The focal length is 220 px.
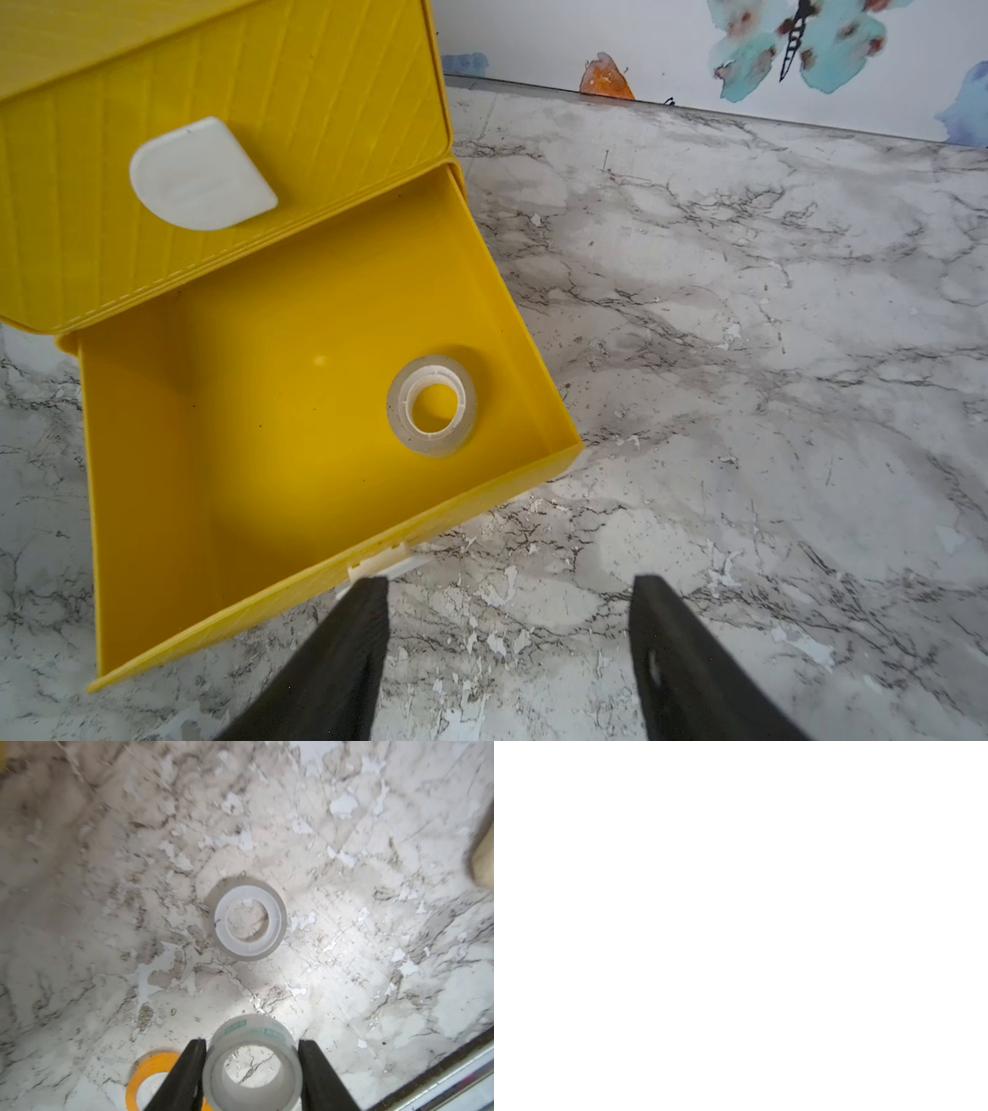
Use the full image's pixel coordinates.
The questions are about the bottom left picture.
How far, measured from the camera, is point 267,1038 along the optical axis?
78 millimetres

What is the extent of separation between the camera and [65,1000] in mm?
146

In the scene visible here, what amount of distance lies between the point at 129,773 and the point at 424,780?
0.172 meters

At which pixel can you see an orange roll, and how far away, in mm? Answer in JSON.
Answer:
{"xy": [143, 1075], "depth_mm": 150}

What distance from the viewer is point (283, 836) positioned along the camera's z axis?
5.22 inches

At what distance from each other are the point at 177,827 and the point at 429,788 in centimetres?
15.1

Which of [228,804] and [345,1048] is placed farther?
[345,1048]

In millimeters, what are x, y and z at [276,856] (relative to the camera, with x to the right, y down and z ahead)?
(19, -40, 134)

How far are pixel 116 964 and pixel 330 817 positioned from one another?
0.160 meters

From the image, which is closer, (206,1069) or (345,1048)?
(206,1069)

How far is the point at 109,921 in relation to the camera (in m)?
0.139

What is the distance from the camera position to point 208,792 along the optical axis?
0.129 meters

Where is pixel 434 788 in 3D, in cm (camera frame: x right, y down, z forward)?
(11.2, -7.7, 12.9)

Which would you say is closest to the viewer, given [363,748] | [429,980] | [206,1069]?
[206,1069]

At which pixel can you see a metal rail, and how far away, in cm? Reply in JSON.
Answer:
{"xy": [492, 1066], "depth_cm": 15.6}

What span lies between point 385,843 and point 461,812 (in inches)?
1.90

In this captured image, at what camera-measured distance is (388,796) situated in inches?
5.11

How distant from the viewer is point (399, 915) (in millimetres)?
141

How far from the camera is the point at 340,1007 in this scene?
0.492 ft
